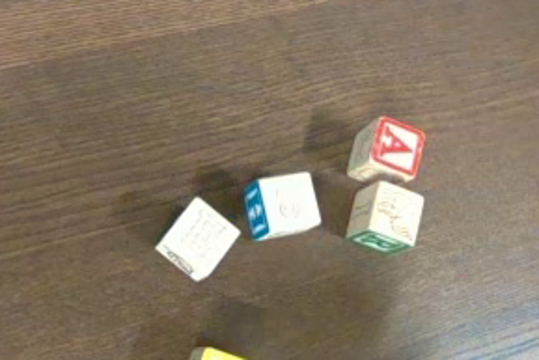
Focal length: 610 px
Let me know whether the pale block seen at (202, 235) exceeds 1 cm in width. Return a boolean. True
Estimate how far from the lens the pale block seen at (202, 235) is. About 31.7 cm
